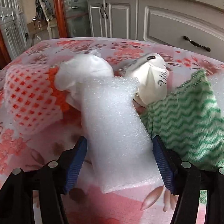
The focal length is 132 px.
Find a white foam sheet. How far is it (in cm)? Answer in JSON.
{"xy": [116, 128], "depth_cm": 11.2}
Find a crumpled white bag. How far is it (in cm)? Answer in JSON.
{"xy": [84, 72], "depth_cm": 12.8}
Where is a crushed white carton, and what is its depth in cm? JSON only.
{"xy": [153, 81], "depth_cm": 15.7}
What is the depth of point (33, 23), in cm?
335.2
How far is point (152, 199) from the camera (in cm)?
9.9
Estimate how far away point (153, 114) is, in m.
0.133
